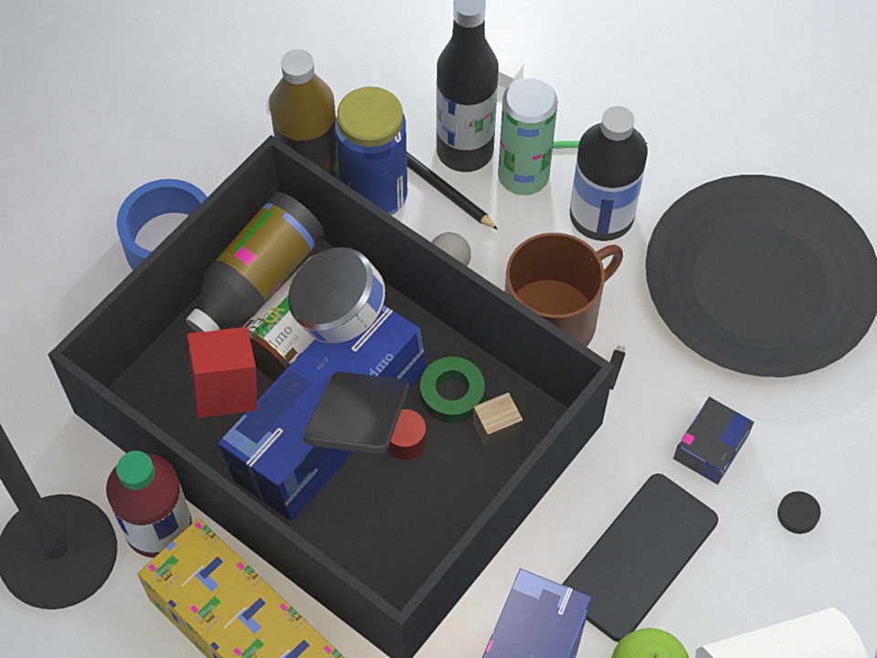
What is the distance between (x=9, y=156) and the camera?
5.479 ft

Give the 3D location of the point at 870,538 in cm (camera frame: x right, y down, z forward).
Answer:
(39.3, 19.1, 147.3)

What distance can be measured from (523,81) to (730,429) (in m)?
0.385

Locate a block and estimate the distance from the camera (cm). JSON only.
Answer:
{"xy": [497, 420], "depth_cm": 148.6}

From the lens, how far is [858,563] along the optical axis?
1462 mm

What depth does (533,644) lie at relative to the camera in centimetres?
126.7

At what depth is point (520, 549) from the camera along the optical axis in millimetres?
1467

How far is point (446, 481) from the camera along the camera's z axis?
1496 mm

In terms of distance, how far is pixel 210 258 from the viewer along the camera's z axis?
1563 millimetres

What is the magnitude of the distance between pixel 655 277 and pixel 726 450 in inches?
7.79

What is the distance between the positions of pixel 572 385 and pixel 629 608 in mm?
208

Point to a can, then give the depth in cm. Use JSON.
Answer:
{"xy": [336, 295], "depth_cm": 144.7}

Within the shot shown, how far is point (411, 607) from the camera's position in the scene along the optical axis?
1316 mm

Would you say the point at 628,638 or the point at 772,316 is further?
the point at 772,316

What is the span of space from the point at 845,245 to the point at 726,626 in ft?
1.361

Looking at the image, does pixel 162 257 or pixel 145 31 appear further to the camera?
pixel 145 31

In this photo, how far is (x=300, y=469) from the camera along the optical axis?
4.674ft

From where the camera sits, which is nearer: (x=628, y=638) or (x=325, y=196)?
(x=628, y=638)

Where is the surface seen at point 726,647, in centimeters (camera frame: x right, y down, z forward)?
(17.5, 19.4, 98.4)
